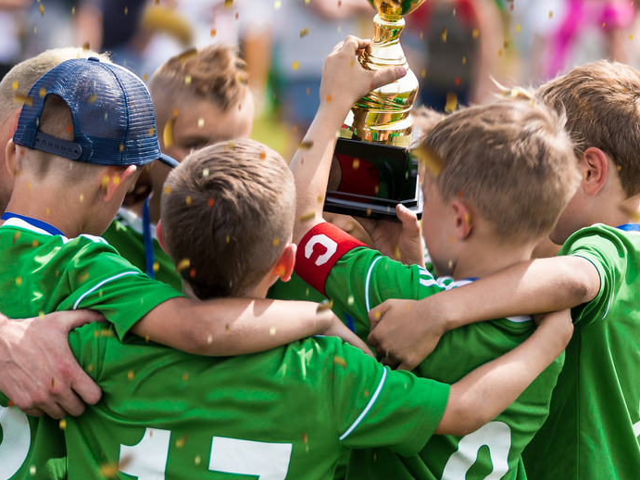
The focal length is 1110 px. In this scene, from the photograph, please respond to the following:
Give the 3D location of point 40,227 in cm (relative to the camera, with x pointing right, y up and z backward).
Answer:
(-56, 3, -221)

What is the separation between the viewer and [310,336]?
6.94 feet

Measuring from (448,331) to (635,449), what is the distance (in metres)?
0.58

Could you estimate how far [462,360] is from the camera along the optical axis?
216cm

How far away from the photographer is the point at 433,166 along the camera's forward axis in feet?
7.32

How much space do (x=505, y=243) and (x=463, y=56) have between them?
709 cm

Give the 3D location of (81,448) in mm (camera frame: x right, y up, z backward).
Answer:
(-458, -399, -2136)

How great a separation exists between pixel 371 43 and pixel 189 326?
2.96 feet

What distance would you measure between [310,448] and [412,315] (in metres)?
0.32

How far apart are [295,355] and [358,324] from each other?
31 centimetres

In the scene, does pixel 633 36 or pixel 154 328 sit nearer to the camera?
pixel 154 328

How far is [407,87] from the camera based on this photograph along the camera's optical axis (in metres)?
2.58

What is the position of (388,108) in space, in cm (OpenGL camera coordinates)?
(16, 31, -259)

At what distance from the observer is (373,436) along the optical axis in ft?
6.71

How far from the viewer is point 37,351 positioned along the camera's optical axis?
2.08 meters

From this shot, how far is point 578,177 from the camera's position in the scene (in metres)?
2.26

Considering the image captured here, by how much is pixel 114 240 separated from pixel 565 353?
1.23 meters

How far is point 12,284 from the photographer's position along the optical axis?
2.19m

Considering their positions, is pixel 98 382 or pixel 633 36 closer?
pixel 98 382

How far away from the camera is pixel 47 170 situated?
2219 millimetres

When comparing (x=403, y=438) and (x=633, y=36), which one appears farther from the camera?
(x=633, y=36)
